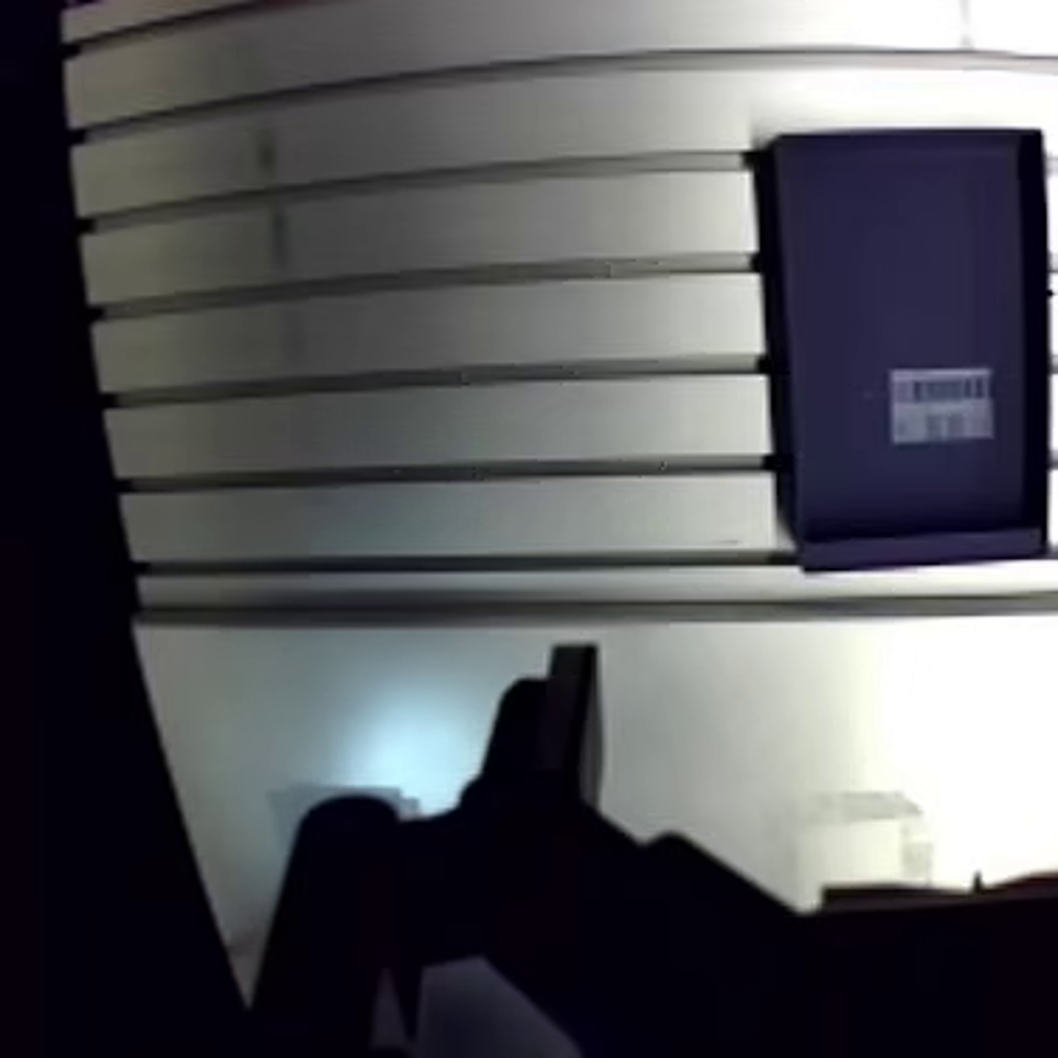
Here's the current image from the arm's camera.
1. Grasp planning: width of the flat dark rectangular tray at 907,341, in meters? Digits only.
0.137
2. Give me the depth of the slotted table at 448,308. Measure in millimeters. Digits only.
517
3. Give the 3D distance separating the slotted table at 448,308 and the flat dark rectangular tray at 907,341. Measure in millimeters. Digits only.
224
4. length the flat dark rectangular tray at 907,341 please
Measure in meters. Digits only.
0.209
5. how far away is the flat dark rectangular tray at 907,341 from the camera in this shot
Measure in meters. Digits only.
0.506
